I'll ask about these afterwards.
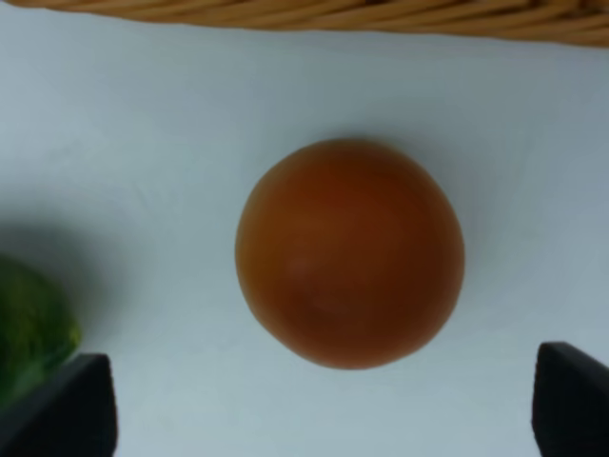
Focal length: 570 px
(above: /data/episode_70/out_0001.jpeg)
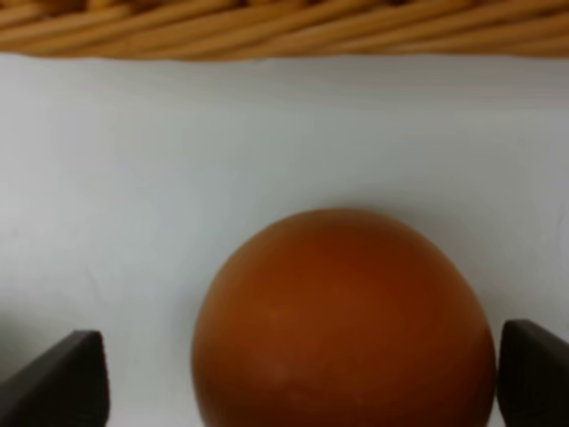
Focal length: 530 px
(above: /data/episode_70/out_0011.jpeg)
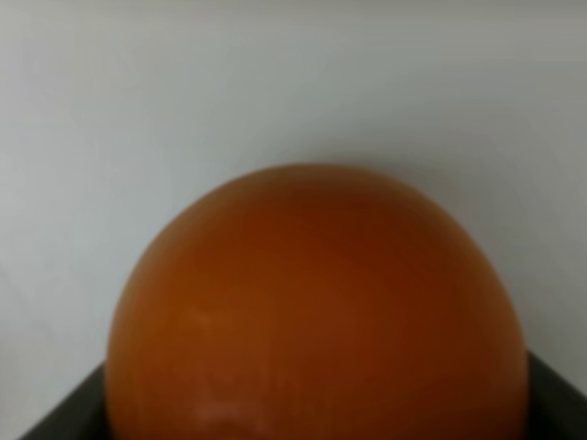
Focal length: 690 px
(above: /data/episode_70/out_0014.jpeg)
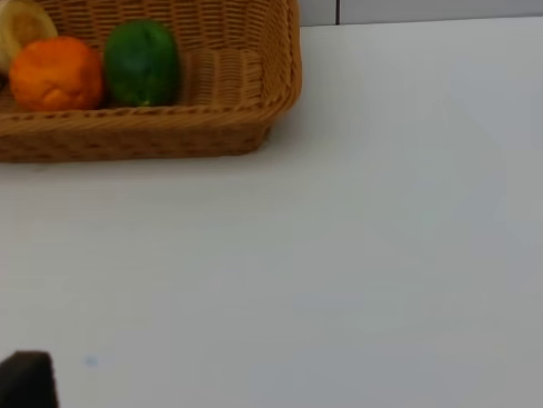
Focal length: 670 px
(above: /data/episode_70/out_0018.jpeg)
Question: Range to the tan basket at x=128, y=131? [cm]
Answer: 50.5 cm.

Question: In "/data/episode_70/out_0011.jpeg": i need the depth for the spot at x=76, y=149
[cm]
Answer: 17.0 cm.

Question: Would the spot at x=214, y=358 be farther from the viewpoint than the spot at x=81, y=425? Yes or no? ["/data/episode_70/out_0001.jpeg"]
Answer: Yes.

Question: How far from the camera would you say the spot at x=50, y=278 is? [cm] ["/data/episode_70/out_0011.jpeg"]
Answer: 16.5 cm.

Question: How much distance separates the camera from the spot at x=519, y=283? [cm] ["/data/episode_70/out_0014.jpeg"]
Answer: 14.7 cm.

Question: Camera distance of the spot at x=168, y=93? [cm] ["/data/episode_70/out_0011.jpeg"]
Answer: 16.9 cm.

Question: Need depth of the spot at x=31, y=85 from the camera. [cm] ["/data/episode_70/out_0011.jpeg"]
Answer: 17.3 cm.

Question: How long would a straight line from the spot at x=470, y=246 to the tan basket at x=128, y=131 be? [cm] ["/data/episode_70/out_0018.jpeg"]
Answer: 26.4 cm.

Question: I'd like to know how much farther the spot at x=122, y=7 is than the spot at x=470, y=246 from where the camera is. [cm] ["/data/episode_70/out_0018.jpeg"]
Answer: 15.4 cm.

